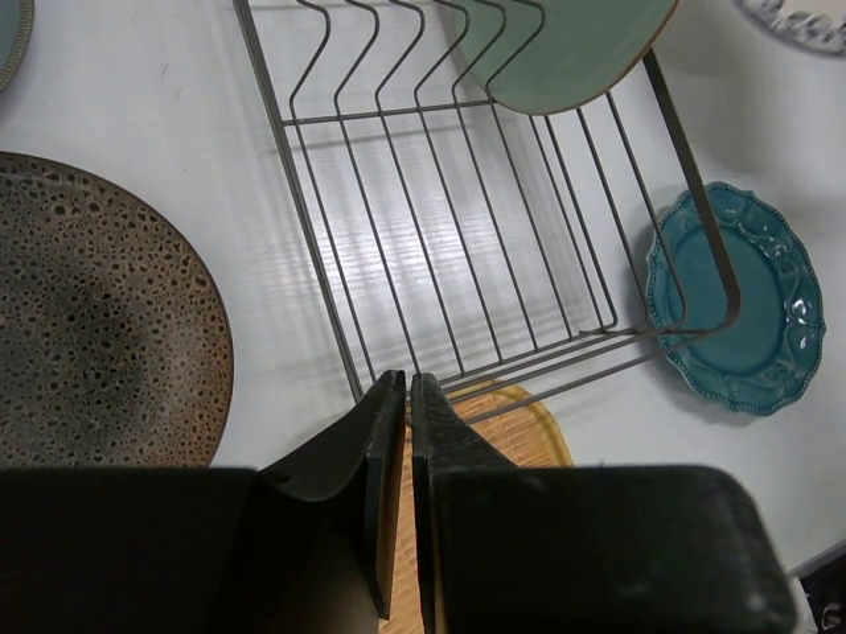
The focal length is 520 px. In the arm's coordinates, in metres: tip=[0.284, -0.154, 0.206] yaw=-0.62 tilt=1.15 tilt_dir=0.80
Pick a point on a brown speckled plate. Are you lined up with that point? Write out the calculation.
Brown speckled plate: pixel (115, 340)
Spot straight below the gripper: (320, 419)
Error right in the picture ≈ -0.121 m
Error up in the picture ≈ 0.042 m
Picture right, in the arm's axes = (cos(yaw), sin(yaw)) = (cos(-0.62), sin(-0.62)) = (0.814, -0.581)
Picture up, in the arm's axes = (-sin(yaw), cos(yaw)) = (0.581, 0.814)
Move = error right · picture right + error up · picture up = -0.121 · (0.814, -0.581) + 0.042 · (0.581, 0.814) = (-0.074, 0.104) m
Target = tip + move = (0.284, -0.154) + (-0.074, 0.104) = (0.210, -0.050) m
Length of the move = √((-0.074)² + 0.104²) = 0.128 m
Lined up (within 0.02 m)? 0.128 ≥ 0.02, so no
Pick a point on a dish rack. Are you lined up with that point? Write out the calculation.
Dish rack: pixel (477, 256)
Spot straight below the gripper: (320, 419)
Error right in the picture ≈ 0.110 m
Error up in the picture ≈ 0.121 m
Picture right, in the arm's axes = (cos(yaw), sin(yaw)) = (cos(-0.62), sin(-0.62)) = (0.814, -0.581)
Picture up, in the arm's axes = (-sin(yaw), cos(yaw)) = (0.581, 0.814)
Move = error right · picture right + error up · picture up = 0.110 · (0.814, -0.581) + 0.121 · (0.581, 0.814) = (0.160, 0.035) m
Target = tip + move = (0.284, -0.154) + (0.160, 0.035) = (0.444, -0.119) m
Length of the move = √(0.160² + 0.035²) = 0.164 m
Lined up (within 0.02 m)? 0.164 ≥ 0.02, so no
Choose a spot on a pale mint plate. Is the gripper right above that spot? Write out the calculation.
Pale mint plate: pixel (588, 42)
Spot straight below the gripper: (320, 419)
Error right in the picture ≈ 0.138 m
Error up in the picture ≈ 0.224 m
Picture right, in the arm's axes = (cos(yaw), sin(yaw)) = (cos(-0.62), sin(-0.62)) = (0.814, -0.581)
Picture up, in the arm's axes = (-sin(yaw), cos(yaw)) = (0.581, 0.814)
Move = error right · picture right + error up · picture up = 0.138 · (0.814, -0.581) + 0.224 · (0.581, 0.814) = (0.242, 0.102) m
Target = tip + move = (0.284, -0.154) + (0.242, 0.102) = (0.526, -0.052) m
Length of the move = √(0.242² + 0.102²) = 0.263 m
Lined up (within 0.02 m)? 0.263 ≥ 0.02, so no
